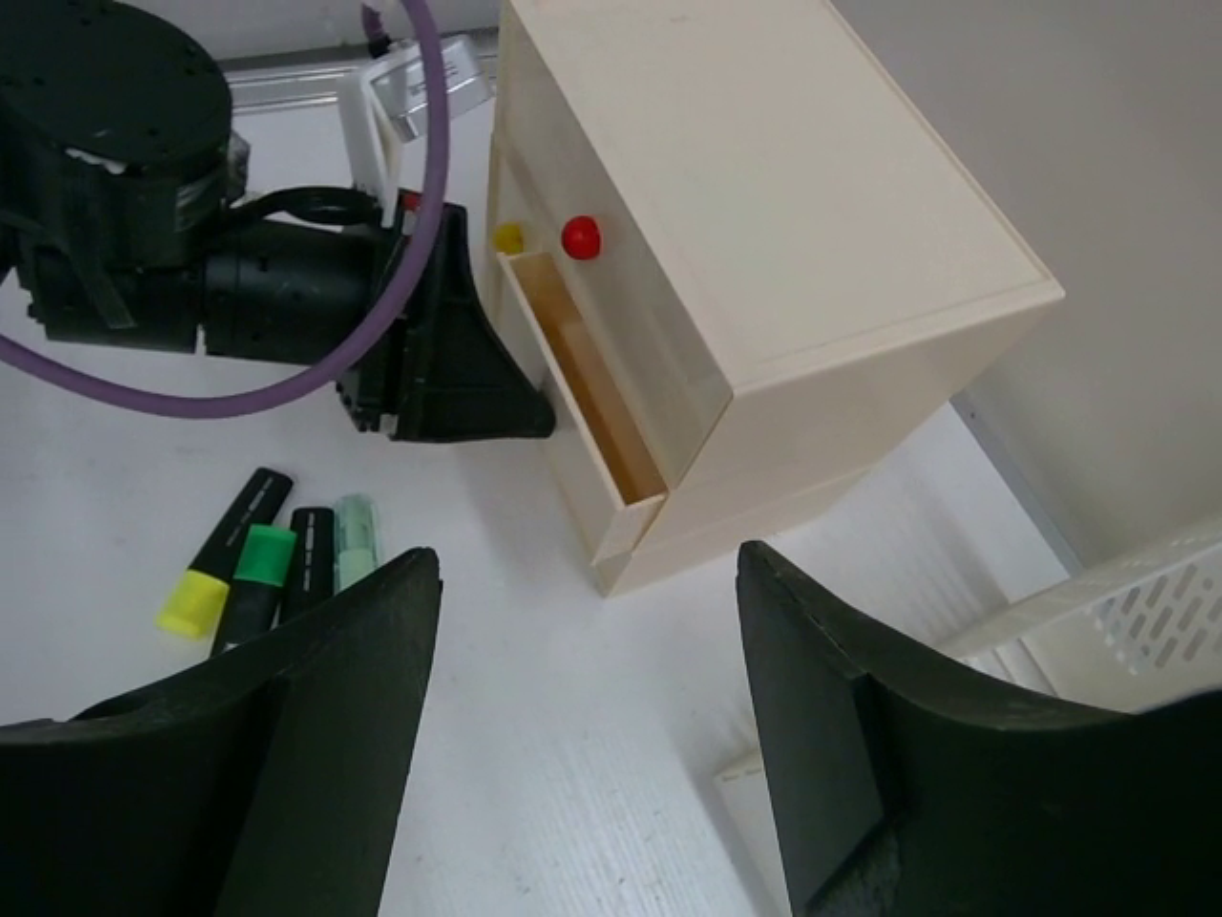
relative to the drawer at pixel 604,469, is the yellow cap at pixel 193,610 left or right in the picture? left
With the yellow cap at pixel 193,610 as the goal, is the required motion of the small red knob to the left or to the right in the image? left
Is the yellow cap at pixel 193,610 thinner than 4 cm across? yes
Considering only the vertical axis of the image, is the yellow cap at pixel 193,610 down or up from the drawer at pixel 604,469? down
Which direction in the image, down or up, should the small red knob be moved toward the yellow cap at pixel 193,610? down
